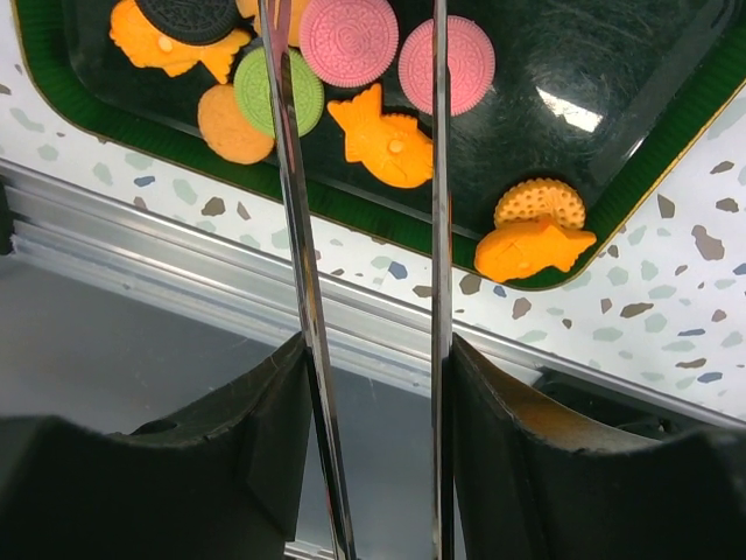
**Question:** Check whether the tray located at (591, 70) sits less than 10 centimeters away from the jaw tips. Write 1 for yes and 0 for no.
**Answer:** 0

**Question:** distance camera the pink cookie located at (347, 35)
In centimeters, please.
**Answer:** 20.3 centimeters

**Question:** gripper pushed 20 centimeters where it points... still short of the green round? Write 1 for yes and 0 for no.
**Answer:** 0

**Question:** Please say whether the pink cookie located at (347, 35) lies to the right of the robot's hand. Write 1 for yes and 0 for no.
**Answer:** 0

**Question:** Is the green round leftward or rightward of the gripper?
**Answer:** Left

